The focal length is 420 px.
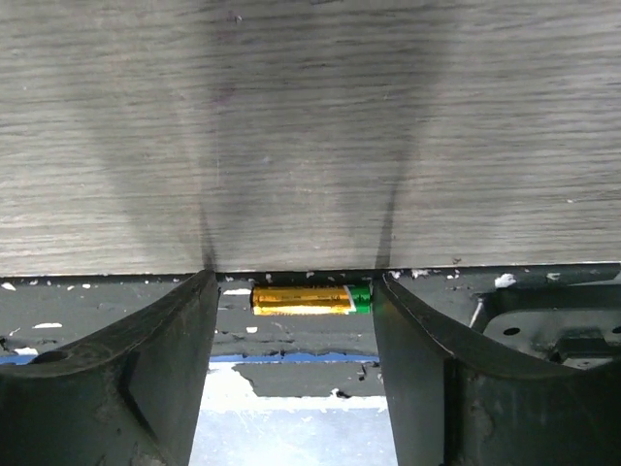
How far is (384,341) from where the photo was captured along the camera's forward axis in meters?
0.125

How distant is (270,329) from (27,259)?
0.310ft

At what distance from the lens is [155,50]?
8.9 cm

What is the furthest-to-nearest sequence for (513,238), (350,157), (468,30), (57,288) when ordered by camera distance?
(57,288) → (513,238) → (350,157) → (468,30)

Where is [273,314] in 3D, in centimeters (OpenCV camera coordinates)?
(-1.4, 3.0, 15.7)

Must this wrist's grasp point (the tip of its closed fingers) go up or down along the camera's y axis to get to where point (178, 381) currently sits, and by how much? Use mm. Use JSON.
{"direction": "down", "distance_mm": 18}

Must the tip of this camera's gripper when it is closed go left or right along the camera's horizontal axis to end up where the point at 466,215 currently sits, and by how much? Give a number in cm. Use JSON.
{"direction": "right", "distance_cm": 5.2}

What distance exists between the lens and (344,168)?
11.3 centimetres

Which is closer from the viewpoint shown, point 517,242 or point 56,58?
point 56,58

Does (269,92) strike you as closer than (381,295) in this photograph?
Yes

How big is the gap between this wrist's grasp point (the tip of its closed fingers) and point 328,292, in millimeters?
13

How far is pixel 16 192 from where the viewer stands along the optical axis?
12.0 cm

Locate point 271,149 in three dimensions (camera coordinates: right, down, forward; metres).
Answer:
(-0.010, -0.022, 0.108)

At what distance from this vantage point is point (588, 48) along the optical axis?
0.289 ft

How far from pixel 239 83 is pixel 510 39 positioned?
0.191 ft

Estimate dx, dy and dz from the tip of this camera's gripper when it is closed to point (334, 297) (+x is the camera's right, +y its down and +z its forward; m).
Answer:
(0.014, 0.006, 0.001)

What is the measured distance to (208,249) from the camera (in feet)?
0.457

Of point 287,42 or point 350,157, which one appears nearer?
point 287,42

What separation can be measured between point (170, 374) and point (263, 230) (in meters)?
0.054

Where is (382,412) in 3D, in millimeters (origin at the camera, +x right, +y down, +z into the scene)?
(43, 106, 247)

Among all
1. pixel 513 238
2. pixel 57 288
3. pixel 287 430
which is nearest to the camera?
pixel 513 238

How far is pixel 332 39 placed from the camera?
3.42 inches

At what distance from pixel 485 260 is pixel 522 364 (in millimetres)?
78

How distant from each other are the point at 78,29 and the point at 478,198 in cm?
10.8

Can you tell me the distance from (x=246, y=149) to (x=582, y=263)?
12.0 cm

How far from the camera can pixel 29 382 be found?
1.76 inches

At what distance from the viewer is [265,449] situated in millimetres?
303
